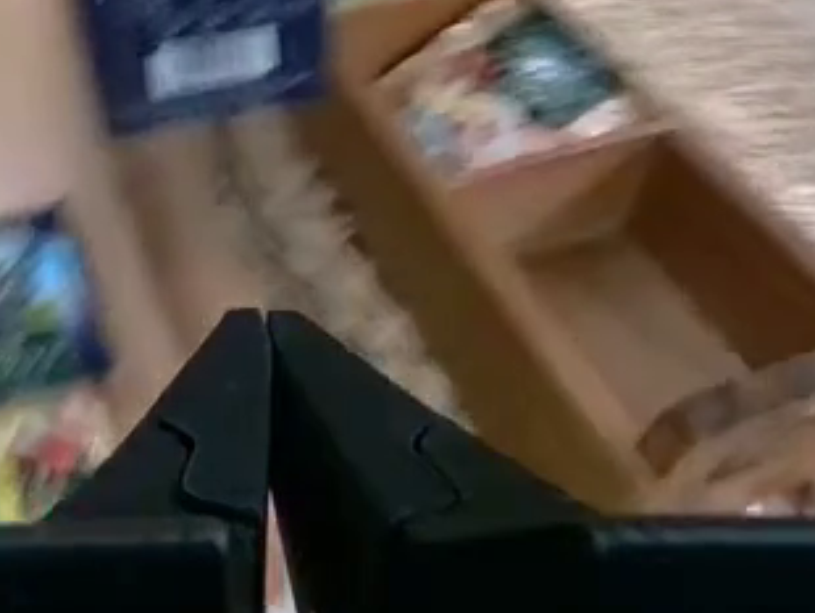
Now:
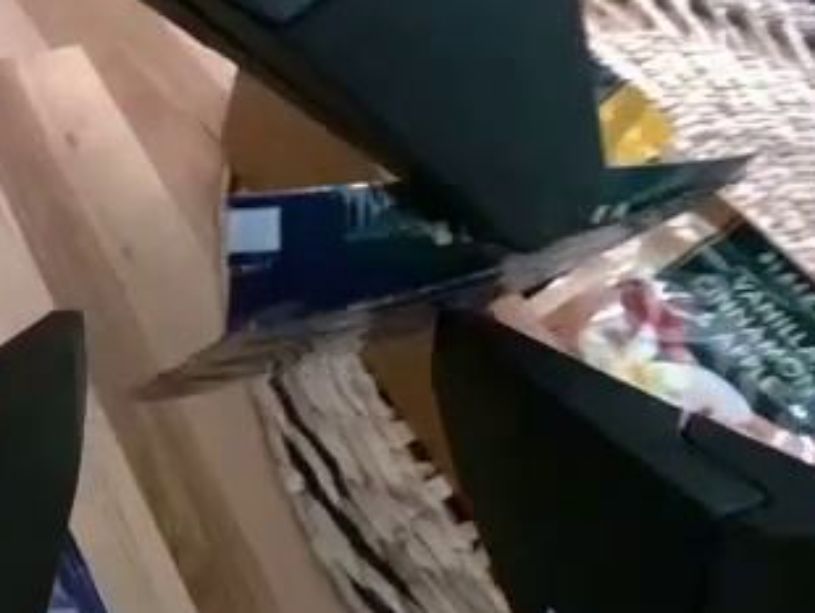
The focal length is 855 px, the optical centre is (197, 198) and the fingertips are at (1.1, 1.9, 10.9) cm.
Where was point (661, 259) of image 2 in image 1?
[485, 33]
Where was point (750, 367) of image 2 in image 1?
[528, 91]
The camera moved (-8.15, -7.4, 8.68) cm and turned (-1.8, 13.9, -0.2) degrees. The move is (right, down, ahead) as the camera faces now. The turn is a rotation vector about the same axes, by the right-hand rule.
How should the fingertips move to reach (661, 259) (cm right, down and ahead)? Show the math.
Match in image 1: (485, 33)
Lens distortion: small
Without the rotation = (485, 33) rotated by (1.8, -13.9, 0.2) degrees = (269, 14)
Parallax in x = 269 - 661 = -392 px
Pixels from centre = 269 - 197 = 72 px
Depth = (focal length × move right - pixels from centre × move ahead) / parallax = (855 × (-8.15) - 72 × 8.68) / (-392) = (-6968.25 - 624.96) / (-392) = -7593.21 / (-392) = 19.4 cm
Right of the camera = (x - centre x) × depth / focal length = (661 - 197) × 19.4 / 855 = 10.5 cm
Down from the camera = (y - centre y) × depth / focal length = (259 - 198) × 19.4 / 855 = 1.4 cm
From the fingertips = (right, down, depth) - fingertips = (10.5, 1.4, 19.4) - (1.1, 1.9, 10.9) = (9.4, -0.5, 8.5) cm
Between the fingers? no
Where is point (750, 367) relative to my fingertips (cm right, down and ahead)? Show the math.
Match in image 1: (528, 91)
Lens distortion: small
Without the rotation = (528, 91) rotated by (1.8, -13.9, 0.2) degrees = (307, 72)
Parallax in x = 307 - 750 = -443 px
Pixels from centre = 307 - 197 = 110 px
Depth = (focal length × move right - pixels from centre × move ahead) / parallax = (855 × (-8.15) - 110 × 8.68) / (-443) = (-6968.25 - 954.8) / (-443) = -7923.05 / (-443) = 17.9 cm
Right of the camera = (x - centre x) × depth / focal length = (750 - 197) × 17.9 / 855 = 11.6 cm
Down from the camera = (y - centre y) × depth / focal length = (367 - 198) × 17.9 / 855 = 3.5 cm
From the fingertips = (right, down, depth) - fingertips = (11.6, 3.5, 17.9) - (1.1, 1.9, 10.9) = (10.5, 1.6, 7.0) cm
Between the fingers? no
